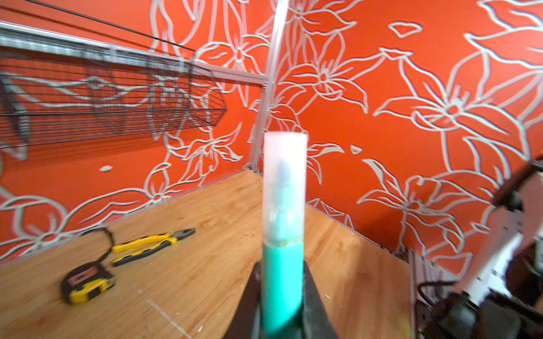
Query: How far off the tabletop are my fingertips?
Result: ~344mm
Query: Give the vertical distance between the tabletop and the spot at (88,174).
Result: ~126mm
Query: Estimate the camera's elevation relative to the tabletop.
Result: ~427mm
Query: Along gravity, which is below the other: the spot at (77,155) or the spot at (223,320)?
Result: The spot at (223,320)
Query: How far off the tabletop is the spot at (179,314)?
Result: ~0mm
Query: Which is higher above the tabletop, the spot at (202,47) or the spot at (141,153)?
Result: The spot at (202,47)
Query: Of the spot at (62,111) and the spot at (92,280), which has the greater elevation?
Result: The spot at (62,111)
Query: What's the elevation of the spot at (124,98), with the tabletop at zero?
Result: ~296mm
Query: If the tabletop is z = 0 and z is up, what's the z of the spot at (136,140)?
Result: ~190mm
